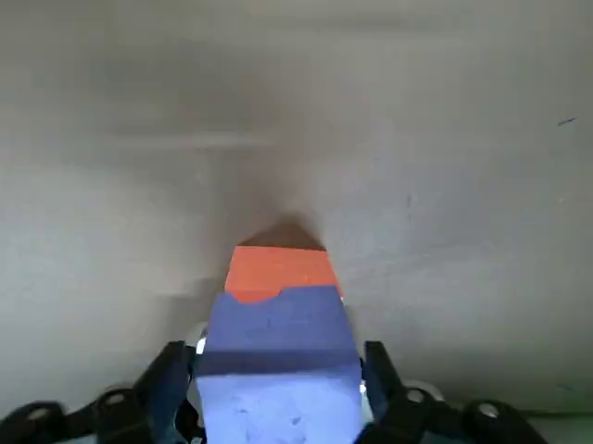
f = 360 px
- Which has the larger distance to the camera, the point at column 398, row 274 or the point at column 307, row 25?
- the point at column 398, row 274
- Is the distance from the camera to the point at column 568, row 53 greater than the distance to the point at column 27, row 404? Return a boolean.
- false
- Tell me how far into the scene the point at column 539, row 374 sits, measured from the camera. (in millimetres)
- 274 mm
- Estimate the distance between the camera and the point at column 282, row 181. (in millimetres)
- 220 mm
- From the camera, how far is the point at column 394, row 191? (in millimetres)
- 226 mm
